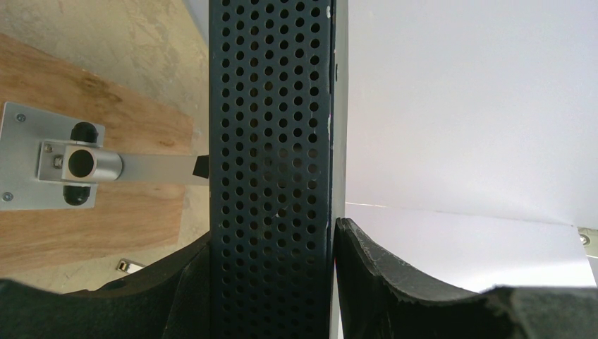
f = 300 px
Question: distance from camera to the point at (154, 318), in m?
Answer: Close to 0.062 metres.

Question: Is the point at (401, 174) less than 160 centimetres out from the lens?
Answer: Yes

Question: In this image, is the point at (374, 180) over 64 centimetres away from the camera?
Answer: Yes

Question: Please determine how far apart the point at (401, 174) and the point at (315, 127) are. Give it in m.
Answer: Roughly 0.822 metres.

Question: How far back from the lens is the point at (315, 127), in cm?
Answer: About 9.5 centimetres from the camera.

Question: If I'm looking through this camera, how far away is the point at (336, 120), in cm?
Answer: That's 10.1 centimetres.

